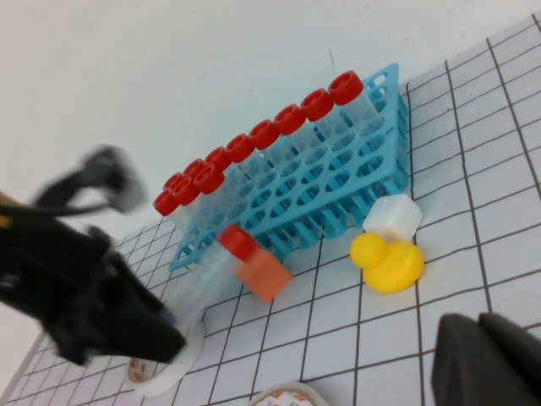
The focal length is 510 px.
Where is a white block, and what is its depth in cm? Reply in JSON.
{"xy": [390, 216], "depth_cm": 39.2}
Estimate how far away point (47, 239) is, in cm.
32.2
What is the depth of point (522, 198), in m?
0.362
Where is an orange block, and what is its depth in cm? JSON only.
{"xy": [262, 275], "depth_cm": 44.6}
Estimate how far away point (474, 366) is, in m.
0.088
